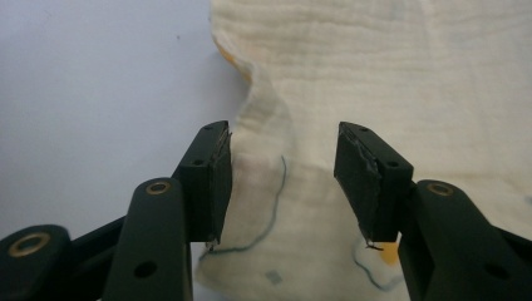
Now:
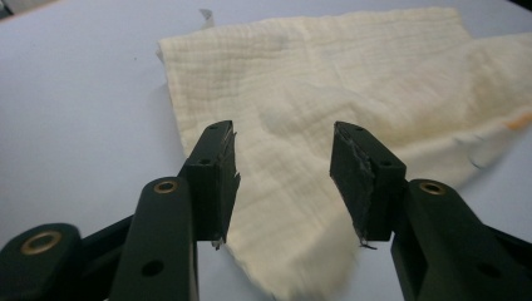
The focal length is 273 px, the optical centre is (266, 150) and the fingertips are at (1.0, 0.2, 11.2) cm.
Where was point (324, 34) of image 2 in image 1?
[456, 7]
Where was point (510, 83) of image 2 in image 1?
out of view
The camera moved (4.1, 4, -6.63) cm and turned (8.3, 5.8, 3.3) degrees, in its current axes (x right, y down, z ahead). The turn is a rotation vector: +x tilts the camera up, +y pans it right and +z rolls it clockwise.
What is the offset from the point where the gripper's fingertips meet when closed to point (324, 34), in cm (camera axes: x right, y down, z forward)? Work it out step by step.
In image 1: (456, 7)
Lens distortion: small
With the camera's turn undone = (456, 7) rotated by (-8.3, -5.8, -3.3) degrees = (401, 52)
Shift in x = 401 - 324 = 77 px
Pixels from centre = 401 - 266 = 135 px
Depth = (focal length × move right - pixels from centre × move ahead) / shift = (273 × 4.1 - 135 × (-6.63)) / 77 = (1119.3 - (-895.05)) / 77 = 2014.35 / 77 = 26.2 cm
Right of the camera = (x - centre x) × depth / focal length = (324 - 266) × 26.2 / 273 = 5.6 cm
Down from the camera = (y - centre y) × depth / focal length = (34 - 150) × 26.2 / 273 = -11.1 cm
From the fingertips = (right, down, depth) - fingertips = (5.6, -11.1, 26.2) - (1.0, 0.2, 11.2) = (4.6, -11.3, 15.0) cm
If I closed now, would that point be between the fingertips? no
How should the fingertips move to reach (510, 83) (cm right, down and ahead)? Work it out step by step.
In image 1: out of view, so can't triangulate
Depth ≈ 22.8 cm
Right of the camera ≈ 20.6 cm
Down from the camera ≈ -5.7 cm
From the fingertips = (right, down, depth) - fingertips = (20.6, -5.7, 22.8) - (1.0, 0.2, 11.2) = (19.6, -5.9, 11.6) cm
If I closed now, would that point be between the fingertips? no
